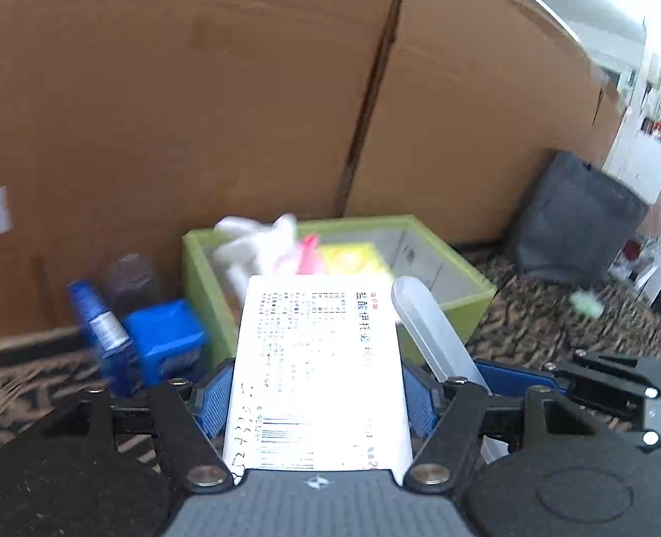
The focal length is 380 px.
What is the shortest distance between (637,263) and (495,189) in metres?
0.819

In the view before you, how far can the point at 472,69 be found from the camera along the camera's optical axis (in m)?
0.414

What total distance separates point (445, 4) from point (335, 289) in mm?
381

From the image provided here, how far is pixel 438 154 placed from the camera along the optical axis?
472mm

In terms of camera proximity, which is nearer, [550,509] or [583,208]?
[550,509]

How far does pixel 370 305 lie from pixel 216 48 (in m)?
0.248

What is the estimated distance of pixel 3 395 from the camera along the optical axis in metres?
0.218

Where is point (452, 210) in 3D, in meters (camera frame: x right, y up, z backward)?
(0.189, 0.090, -0.562)

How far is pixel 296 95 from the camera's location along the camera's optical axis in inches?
13.01

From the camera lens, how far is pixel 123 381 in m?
0.265

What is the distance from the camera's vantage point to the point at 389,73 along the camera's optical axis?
1.185 ft

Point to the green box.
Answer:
[467,293]

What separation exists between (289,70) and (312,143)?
0.276 feet

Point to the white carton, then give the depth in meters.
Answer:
(318,377), 0.129 meters

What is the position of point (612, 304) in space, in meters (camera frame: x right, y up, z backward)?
(0.618, -0.077, -0.661)

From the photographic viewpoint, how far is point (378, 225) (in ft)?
1.487

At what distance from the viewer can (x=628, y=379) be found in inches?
5.98

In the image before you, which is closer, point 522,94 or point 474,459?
point 474,459

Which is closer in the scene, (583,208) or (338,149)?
(338,149)
